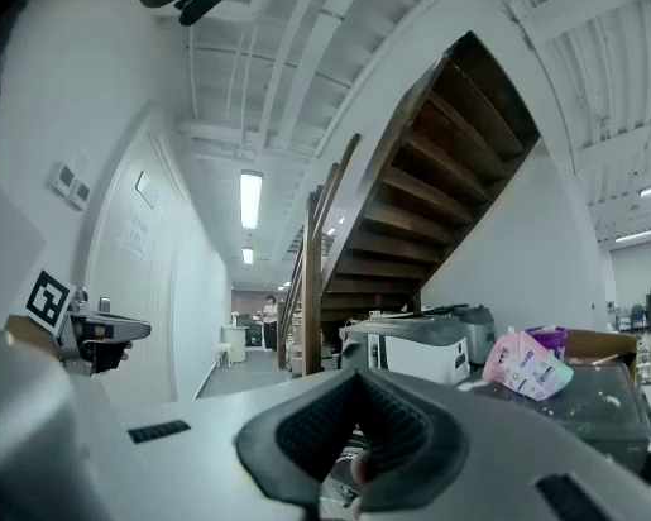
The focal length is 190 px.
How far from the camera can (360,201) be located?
1233mm

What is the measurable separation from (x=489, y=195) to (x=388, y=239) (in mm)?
1085

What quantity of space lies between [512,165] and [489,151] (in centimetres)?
37.3

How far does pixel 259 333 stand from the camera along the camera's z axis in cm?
442.9

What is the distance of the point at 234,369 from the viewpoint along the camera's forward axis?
317.3 cm

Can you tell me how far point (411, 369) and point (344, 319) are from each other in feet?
4.89

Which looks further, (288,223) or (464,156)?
(288,223)

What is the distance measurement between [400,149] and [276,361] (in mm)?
4409

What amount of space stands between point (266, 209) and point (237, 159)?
4.435 ft

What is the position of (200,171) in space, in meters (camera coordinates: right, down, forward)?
(-1.458, -1.025, 1.979)

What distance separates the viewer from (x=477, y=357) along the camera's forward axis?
982 mm

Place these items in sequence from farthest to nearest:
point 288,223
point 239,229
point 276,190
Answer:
1. point 239,229
2. point 288,223
3. point 276,190

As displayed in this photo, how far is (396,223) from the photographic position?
137.9cm

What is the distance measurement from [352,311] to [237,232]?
2727 millimetres

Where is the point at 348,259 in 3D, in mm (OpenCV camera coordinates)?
(201, -7, 1681)

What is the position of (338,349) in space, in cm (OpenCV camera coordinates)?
(12.4, 102.2, 204.3)

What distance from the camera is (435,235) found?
155.1 centimetres

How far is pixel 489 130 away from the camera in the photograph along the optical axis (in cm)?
95.8

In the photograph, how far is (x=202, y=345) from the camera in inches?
100.63

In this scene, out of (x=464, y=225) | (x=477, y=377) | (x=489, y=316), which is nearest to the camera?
(x=477, y=377)

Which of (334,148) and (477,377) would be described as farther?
(334,148)

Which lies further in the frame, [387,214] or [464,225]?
[464,225]

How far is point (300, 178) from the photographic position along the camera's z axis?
217.2 centimetres
